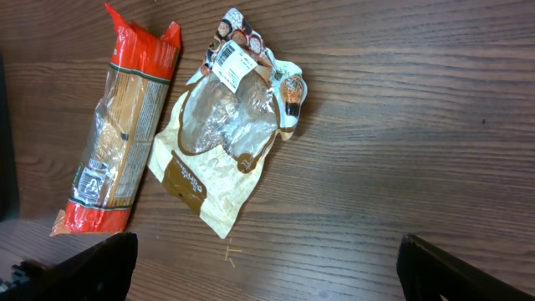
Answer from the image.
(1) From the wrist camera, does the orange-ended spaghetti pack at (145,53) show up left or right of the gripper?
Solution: Left
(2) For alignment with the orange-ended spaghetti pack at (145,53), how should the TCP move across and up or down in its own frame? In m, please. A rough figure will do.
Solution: 0.13 meters left, then 0.04 meters up
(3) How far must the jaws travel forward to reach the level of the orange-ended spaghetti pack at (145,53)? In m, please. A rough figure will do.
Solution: 0.24 meters
